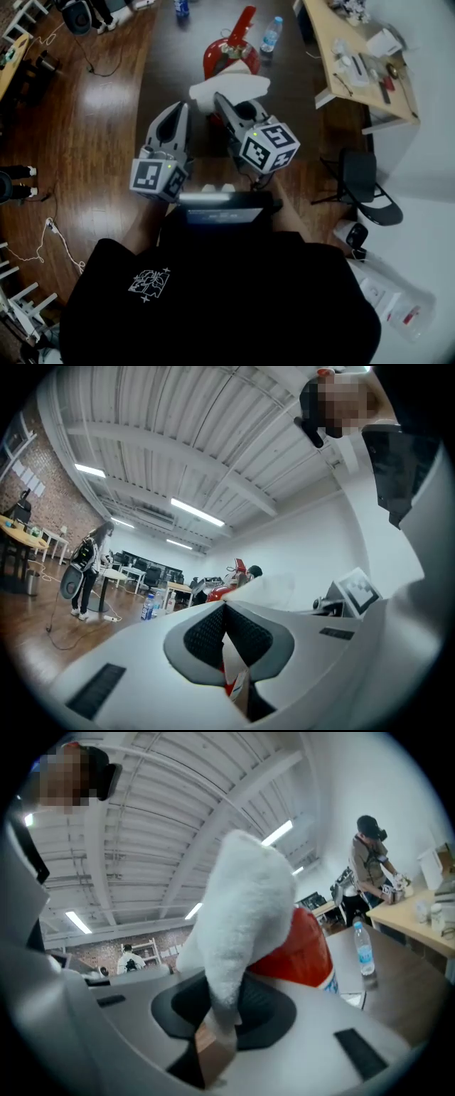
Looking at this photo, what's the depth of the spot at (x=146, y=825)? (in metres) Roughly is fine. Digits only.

1.1

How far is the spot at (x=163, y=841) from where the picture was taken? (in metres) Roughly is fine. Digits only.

1.5

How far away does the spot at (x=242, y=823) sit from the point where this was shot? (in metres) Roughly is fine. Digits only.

1.8

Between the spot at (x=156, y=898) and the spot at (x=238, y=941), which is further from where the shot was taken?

spot at (x=156, y=898)

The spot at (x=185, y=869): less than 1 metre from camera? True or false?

false

